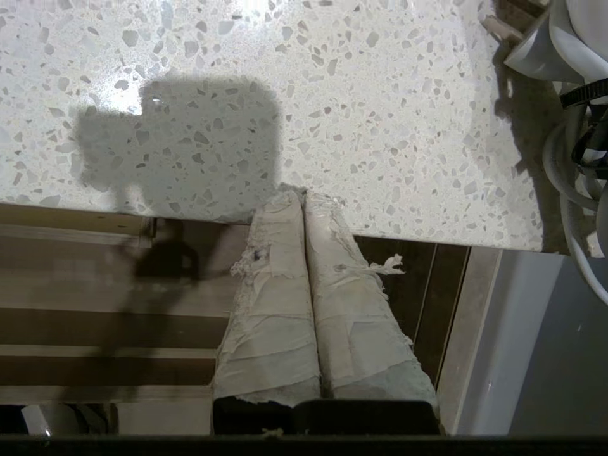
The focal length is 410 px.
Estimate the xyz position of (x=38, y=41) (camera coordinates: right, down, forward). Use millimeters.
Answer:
(-86, -61, 124)

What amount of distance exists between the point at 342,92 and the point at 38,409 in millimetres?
817

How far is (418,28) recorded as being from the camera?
0.557 feet

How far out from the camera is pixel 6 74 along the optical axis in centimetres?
12.3

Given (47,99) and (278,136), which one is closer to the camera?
(47,99)

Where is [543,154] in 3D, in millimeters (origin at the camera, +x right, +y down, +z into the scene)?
(109, -34, 198)

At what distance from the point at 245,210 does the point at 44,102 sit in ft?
0.261

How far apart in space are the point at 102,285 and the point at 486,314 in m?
0.578

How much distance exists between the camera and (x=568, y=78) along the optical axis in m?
0.172

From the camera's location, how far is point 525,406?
1.717 ft

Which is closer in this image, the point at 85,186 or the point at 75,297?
the point at 85,186

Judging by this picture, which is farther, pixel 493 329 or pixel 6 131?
pixel 493 329

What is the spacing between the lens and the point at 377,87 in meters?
0.169

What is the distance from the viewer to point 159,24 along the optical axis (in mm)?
136

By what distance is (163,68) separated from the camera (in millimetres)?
140

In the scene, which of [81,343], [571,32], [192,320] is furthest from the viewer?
[192,320]

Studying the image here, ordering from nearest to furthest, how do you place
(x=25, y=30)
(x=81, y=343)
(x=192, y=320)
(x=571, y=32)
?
(x=25, y=30) < (x=571, y=32) < (x=81, y=343) < (x=192, y=320)

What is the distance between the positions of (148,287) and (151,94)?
0.606 m

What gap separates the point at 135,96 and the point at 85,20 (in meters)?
0.028

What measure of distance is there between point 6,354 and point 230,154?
58.0cm

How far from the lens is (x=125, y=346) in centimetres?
60.8

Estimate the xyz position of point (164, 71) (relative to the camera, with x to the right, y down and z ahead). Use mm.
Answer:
(-50, -56, 140)

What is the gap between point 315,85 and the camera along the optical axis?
0.160 m
